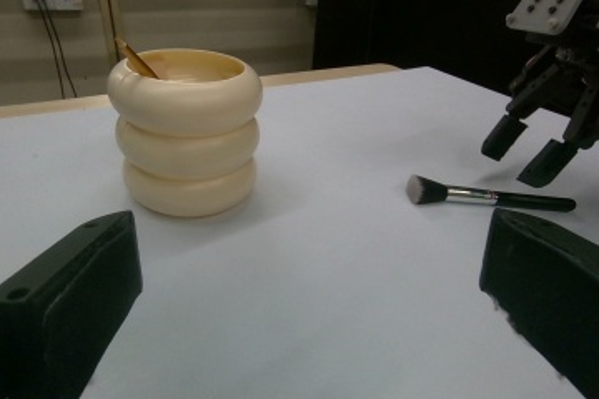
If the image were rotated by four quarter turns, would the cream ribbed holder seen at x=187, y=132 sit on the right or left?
left
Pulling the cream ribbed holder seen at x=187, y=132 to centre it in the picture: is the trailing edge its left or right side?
left
